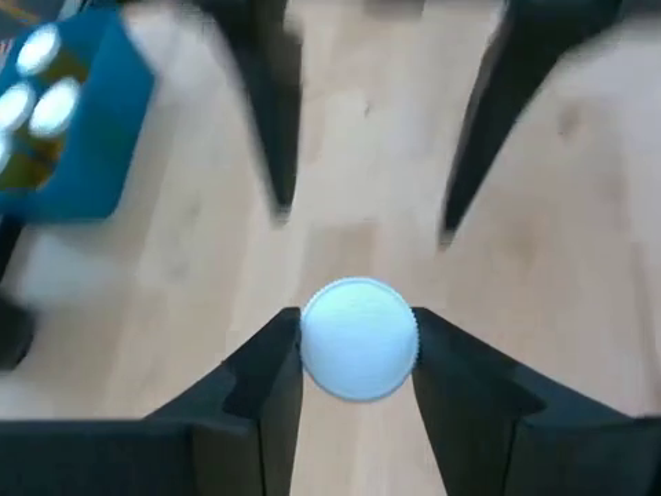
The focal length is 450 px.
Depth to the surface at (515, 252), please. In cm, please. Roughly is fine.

25

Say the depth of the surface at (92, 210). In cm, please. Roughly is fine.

36

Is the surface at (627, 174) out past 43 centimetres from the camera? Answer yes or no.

no

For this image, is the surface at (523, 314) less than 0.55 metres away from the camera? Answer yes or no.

yes

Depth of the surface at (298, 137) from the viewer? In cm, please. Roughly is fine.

17

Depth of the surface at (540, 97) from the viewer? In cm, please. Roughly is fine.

28

